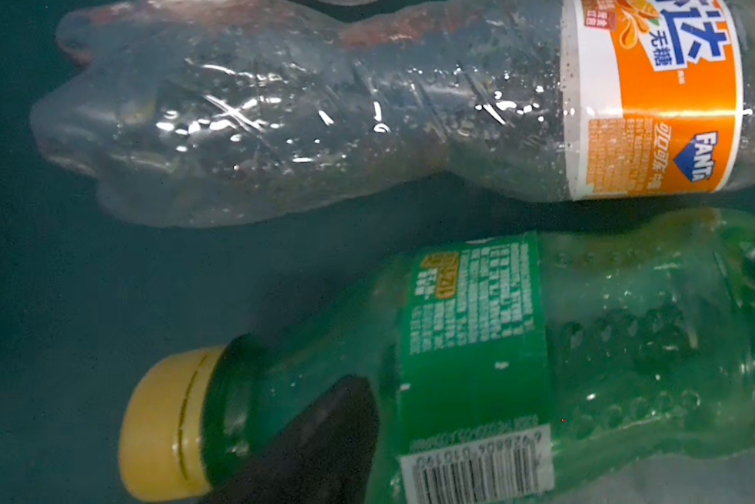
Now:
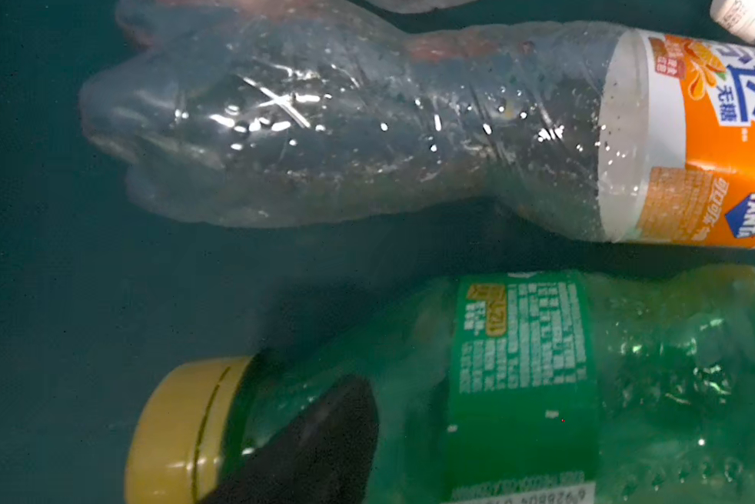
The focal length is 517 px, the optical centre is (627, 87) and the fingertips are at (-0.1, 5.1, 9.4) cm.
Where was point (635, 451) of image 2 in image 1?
[589, 393]
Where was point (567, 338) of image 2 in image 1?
[515, 293]
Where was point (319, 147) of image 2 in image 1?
[260, 141]
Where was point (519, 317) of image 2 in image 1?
[469, 279]
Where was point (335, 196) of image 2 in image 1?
[290, 186]
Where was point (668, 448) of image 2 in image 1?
[623, 386]
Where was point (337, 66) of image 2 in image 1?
[268, 61]
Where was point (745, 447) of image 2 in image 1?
[704, 379]
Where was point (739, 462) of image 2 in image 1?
[698, 394]
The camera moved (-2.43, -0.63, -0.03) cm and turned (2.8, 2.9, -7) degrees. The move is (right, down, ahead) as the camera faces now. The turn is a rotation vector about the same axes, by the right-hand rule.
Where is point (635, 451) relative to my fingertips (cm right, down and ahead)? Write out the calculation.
Same point in image 1: (589, 393)
Lens distortion: small
With the camera's turn undone = (589, 393) rotated by (-2.8, -2.9, 7) degrees = (521, 422)
Parallax in x = 521 - 635 = -114 px
Pixels from centre = 521 - 627 = -106 px
Depth = (focal length * move right - pixels from centre * move ahead) / parallax = (517 * (-2.43) - (-106) * (-0.03)) / (-114) = (-1256.31 - 3.18) / (-114) = -1259.49 / (-114) = 11.0 cm
Right of the camera: about 0.2 cm
Down from the camera: about 7.2 cm
From the fingertips = (right, down, depth) - fingertips = (0.2, 7.2, 11.0) - (-0.1, 5.1, 9.4) = (0.3, 2.1, 1.6) cm
Between the fingers? no
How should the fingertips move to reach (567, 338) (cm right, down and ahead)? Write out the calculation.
Same point in image 1: (515, 293)
Lens distortion: small
With the camera's turn undone = (515, 293) rotated by (-2.8, -2.9, 7) degrees = (458, 308)
Parallax in x = 458 - 567 = -109 px
Pixels from centre = 458 - 627 = -169 px
Depth = (focal length * move right - pixels from centre * move ahead) / parallax = (517 * (-2.43) - (-169) * (-0.03)) / (-109) = (-1256.31 - 5.07) / (-109) = -1261.38 / (-109) = 11.6 cm
Right of the camera: about -1.3 cm
Down from the camera: about 5.3 cm
From the fingertips = (right, down, depth) - fingertips = (-1.3, 5.3, 11.6) - (-0.1, 5.1, 9.4) = (-1.2, 0.2, 2.2) cm
Between the fingers? no
